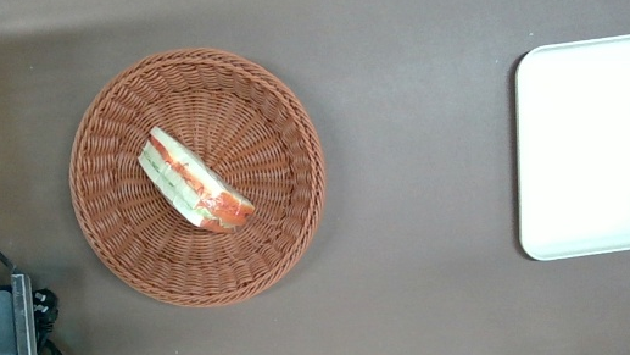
Determine the bigger item in real life: the sandwich or the basket at pixel (113, 239).
basket
To reach the basket at pixel (113, 239) in this image, which way should the sandwich go vertically?
down
Tell me: right or left, which way does the basket at pixel (113, 239) have to move to be centred across the width of the photo?
right
